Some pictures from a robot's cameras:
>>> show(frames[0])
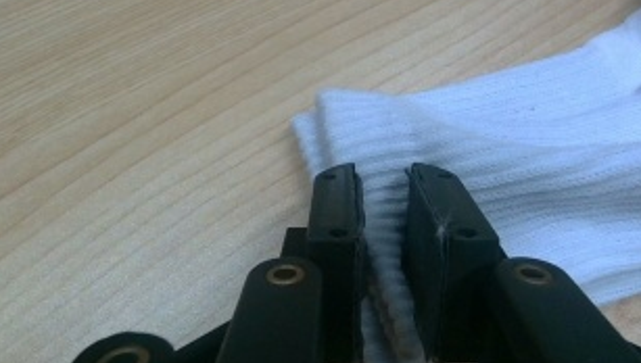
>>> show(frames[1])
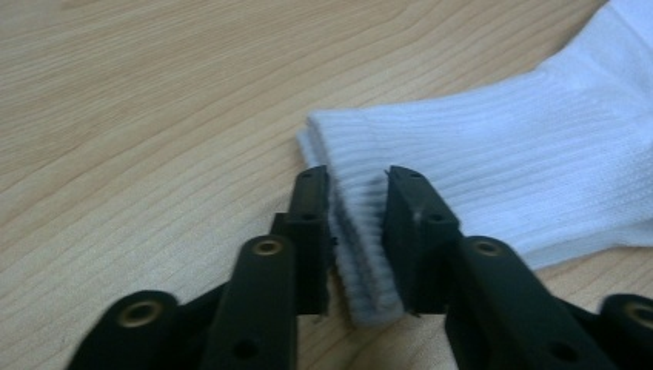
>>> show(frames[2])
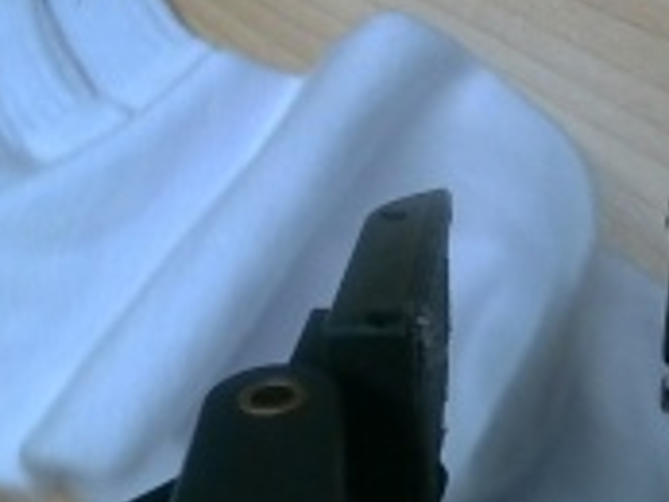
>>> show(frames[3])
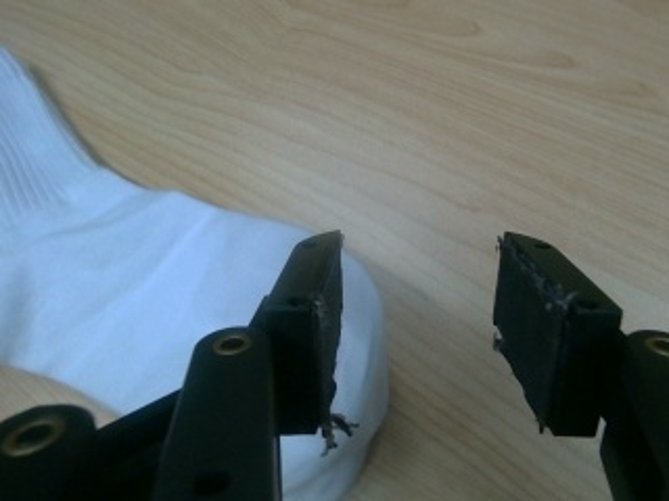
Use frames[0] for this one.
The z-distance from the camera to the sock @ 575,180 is 9.7 cm.
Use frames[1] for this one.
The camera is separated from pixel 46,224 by 11.7 cm.
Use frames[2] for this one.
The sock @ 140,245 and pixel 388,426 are 9.8 cm apart.
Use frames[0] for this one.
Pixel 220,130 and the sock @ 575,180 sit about 9.5 cm from each other.
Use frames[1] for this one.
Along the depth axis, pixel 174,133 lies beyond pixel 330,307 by 3.9 cm.
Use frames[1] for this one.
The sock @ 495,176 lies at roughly 10.7 cm from the camera.
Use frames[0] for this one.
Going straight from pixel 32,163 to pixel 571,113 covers 15.1 cm.
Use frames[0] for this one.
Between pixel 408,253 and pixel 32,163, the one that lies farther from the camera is pixel 32,163.
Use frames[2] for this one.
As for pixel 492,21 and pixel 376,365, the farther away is pixel 492,21.
